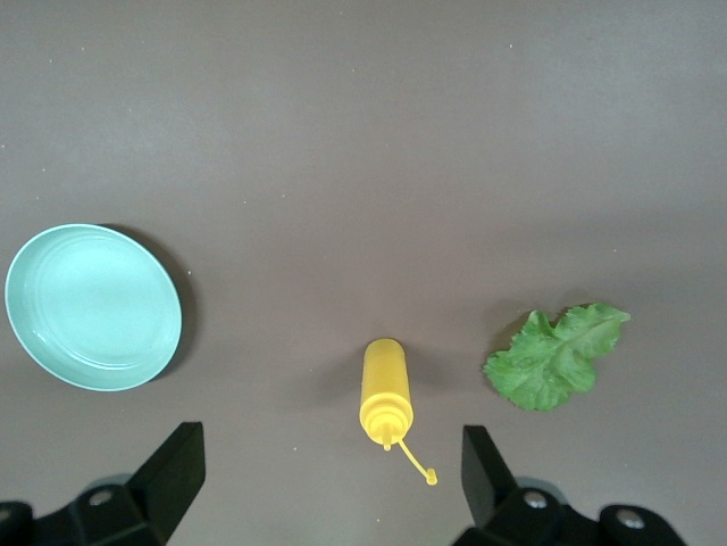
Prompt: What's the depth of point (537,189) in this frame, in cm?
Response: 46.6 centimetres

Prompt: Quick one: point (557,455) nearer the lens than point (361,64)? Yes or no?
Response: no

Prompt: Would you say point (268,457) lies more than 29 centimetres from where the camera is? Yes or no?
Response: yes

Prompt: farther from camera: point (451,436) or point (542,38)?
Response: point (451,436)

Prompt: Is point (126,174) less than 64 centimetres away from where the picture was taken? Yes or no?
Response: yes

